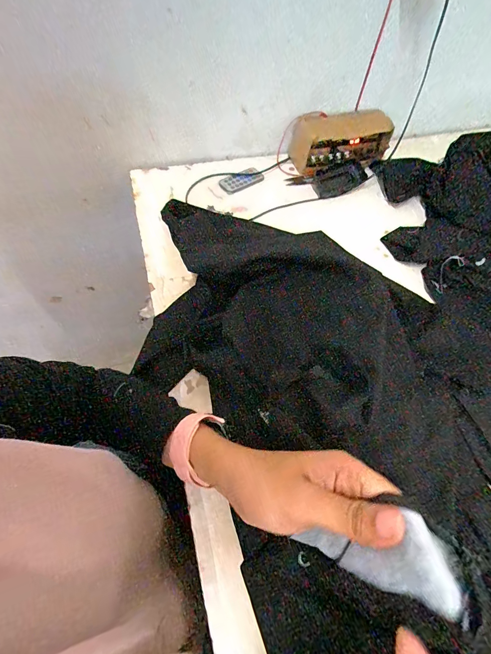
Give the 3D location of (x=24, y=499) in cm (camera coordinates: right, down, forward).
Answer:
(-11.2, 8.7, 16.5)

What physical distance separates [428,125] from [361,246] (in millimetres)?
379

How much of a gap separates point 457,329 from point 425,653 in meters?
0.419

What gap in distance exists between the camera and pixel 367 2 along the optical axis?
0.472 meters

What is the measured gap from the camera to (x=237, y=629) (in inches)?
12.35

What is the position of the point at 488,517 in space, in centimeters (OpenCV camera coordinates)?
(27.0, 21.2, 36.3)

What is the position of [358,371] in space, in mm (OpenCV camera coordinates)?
(151, 60, 437)

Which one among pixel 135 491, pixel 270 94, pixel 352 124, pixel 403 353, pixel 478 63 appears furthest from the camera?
pixel 478 63

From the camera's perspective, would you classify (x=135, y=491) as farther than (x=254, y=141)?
No

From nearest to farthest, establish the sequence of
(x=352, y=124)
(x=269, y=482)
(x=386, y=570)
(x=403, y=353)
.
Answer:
(x=386, y=570) < (x=269, y=482) < (x=403, y=353) < (x=352, y=124)

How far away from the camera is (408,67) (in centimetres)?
57.2

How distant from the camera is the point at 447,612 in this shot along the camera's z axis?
0.459 feet

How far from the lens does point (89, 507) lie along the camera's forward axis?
20.4cm

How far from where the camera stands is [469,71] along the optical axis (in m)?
0.665

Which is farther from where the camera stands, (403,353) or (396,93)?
(396,93)

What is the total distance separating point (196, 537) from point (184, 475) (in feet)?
0.386

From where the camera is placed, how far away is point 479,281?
0.479 metres

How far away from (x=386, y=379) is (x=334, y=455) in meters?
0.261

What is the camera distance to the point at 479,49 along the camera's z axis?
640 millimetres

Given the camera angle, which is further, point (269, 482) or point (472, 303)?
point (472, 303)

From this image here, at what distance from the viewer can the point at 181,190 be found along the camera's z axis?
0.602 metres

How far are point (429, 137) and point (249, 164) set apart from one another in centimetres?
41.9

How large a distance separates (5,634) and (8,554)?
0.097 ft
